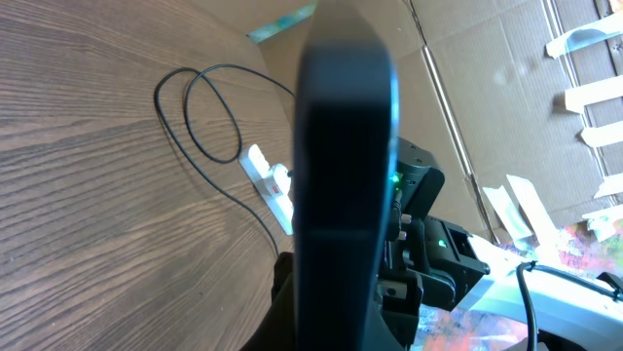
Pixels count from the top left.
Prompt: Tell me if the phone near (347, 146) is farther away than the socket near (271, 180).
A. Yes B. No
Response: B. No

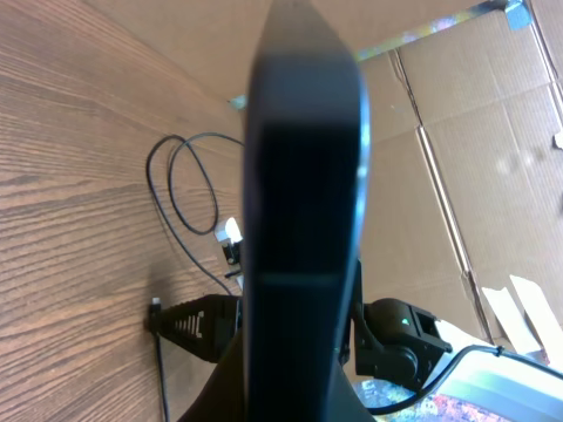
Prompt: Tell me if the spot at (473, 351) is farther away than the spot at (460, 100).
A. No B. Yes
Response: A. No

